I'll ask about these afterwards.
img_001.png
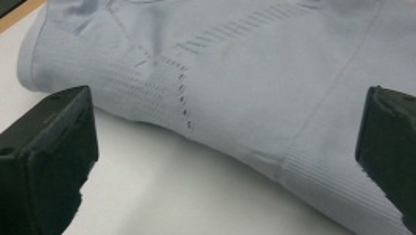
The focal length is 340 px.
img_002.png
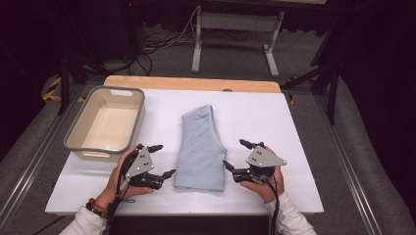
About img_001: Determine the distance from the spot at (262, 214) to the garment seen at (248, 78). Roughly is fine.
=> 69 mm
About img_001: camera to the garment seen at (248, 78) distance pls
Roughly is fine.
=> 178 mm
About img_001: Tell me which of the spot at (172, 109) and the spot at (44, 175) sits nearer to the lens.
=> the spot at (44, 175)
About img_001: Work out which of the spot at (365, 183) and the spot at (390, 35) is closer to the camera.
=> the spot at (365, 183)
